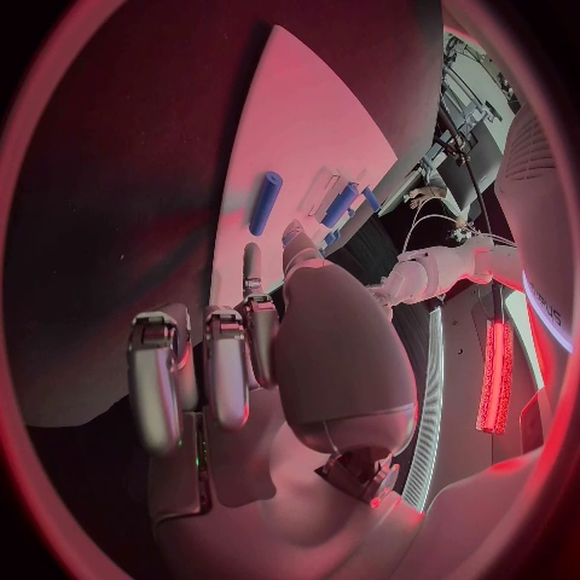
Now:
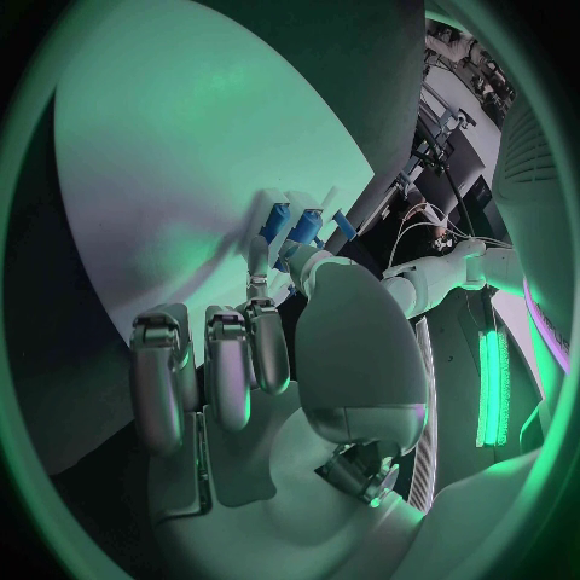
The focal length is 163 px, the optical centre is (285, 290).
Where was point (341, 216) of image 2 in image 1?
[369, 192]
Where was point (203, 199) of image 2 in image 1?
[291, 164]
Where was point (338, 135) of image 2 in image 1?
[372, 130]
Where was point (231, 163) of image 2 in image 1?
[311, 144]
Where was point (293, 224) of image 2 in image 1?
[339, 191]
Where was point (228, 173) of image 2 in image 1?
[308, 150]
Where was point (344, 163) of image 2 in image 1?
[374, 149]
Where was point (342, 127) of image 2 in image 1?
[375, 124]
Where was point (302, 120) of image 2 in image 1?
[352, 121]
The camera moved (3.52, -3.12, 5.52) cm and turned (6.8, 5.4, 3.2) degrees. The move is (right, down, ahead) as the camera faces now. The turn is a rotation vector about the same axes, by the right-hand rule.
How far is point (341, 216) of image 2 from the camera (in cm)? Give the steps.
Same point in image 1: (369, 192)
Lens distortion: too large to triangulate
Depth by eye: about 24.0 cm
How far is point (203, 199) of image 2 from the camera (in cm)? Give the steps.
Same point in image 1: (291, 164)
Lens distortion: too large to triangulate
Depth by eye: about 8.1 cm
